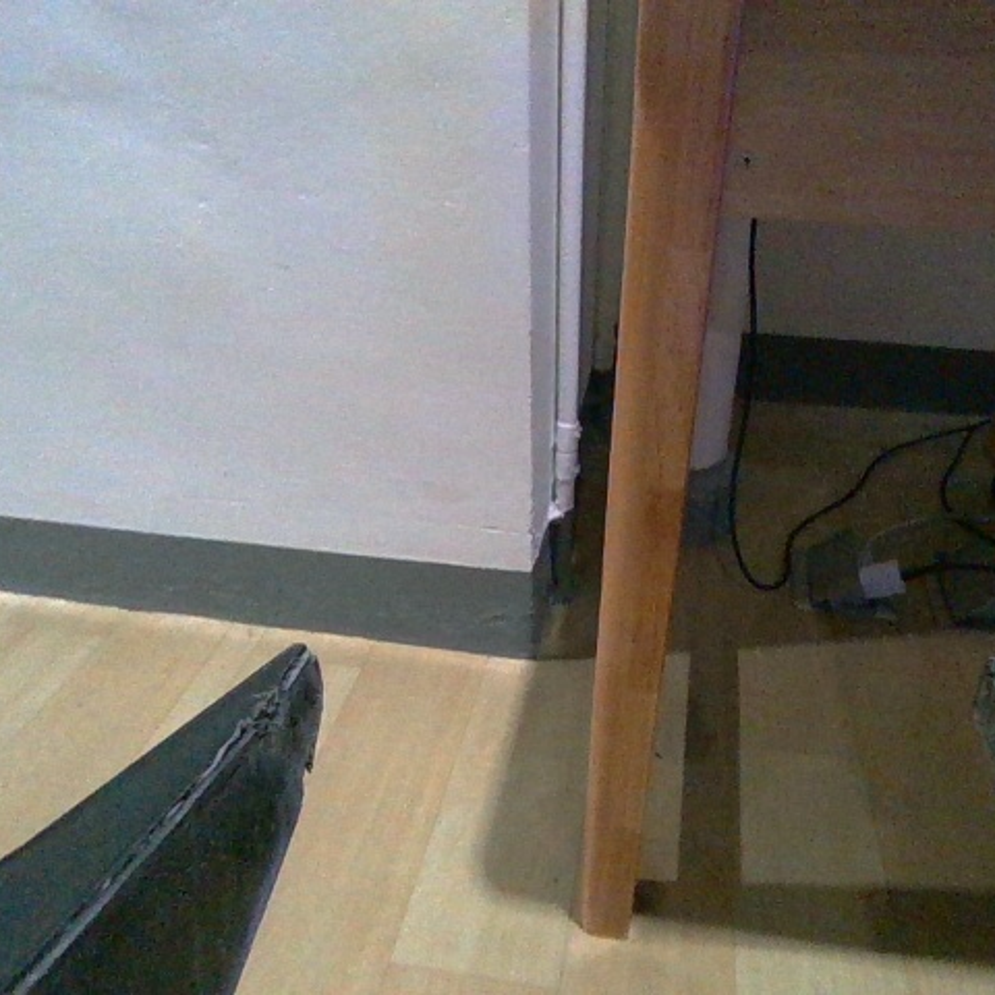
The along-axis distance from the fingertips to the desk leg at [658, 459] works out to 27 centimetres.
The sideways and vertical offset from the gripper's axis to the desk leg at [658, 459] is 3 centimetres to the right and 10 centimetres down.
